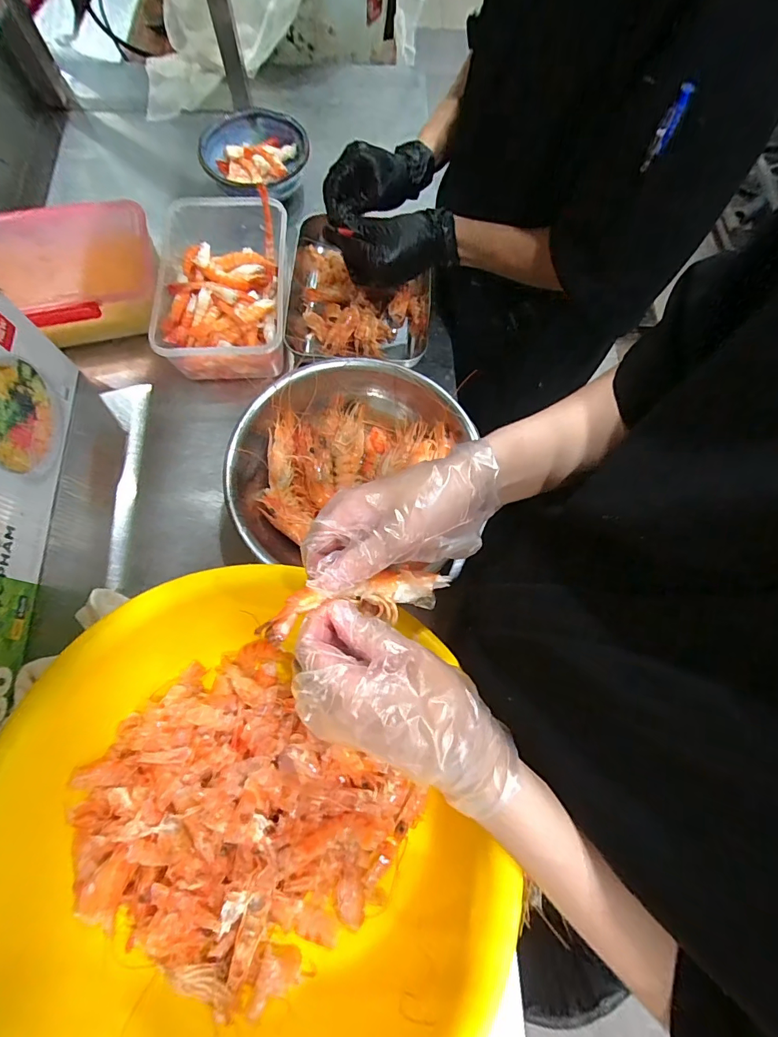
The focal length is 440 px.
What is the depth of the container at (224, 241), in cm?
60.3
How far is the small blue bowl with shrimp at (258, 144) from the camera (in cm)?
67.6
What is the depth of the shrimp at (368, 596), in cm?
29.3
